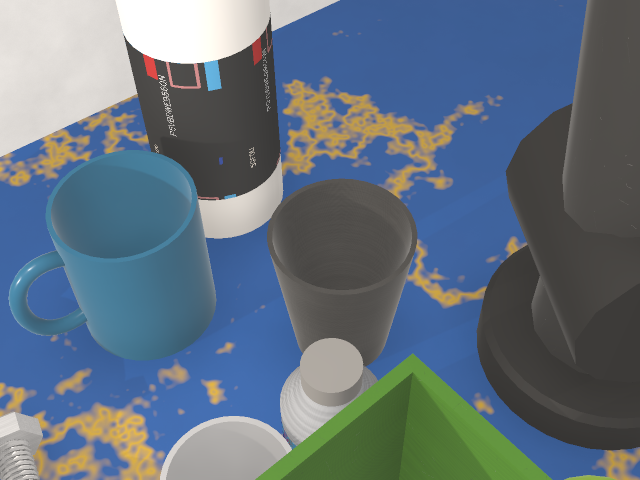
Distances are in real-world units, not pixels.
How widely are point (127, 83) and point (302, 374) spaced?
51.5 cm

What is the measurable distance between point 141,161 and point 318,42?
27.2 cm

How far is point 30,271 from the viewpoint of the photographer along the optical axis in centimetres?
48.2

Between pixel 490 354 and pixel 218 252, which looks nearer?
pixel 490 354

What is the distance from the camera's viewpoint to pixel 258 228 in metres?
0.611

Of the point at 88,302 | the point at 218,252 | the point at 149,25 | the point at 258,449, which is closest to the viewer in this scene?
the point at 258,449

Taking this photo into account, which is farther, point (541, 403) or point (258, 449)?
point (541, 403)

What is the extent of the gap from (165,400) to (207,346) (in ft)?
0.145

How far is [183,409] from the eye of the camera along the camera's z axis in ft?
1.712

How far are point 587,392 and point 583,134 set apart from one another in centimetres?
17.1

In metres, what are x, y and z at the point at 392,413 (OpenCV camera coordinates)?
(0.030, 0.071, 0.354)

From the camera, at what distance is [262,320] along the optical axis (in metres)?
0.562

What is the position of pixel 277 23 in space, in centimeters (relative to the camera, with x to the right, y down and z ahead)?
(-4.5, -22.8, 91.1)

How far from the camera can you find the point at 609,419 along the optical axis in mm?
475

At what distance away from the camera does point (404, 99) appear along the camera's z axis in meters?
0.694

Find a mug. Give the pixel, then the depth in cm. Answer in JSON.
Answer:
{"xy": [121, 223], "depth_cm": 56.2}

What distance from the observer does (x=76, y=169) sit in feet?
1.675

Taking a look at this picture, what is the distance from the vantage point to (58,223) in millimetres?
504
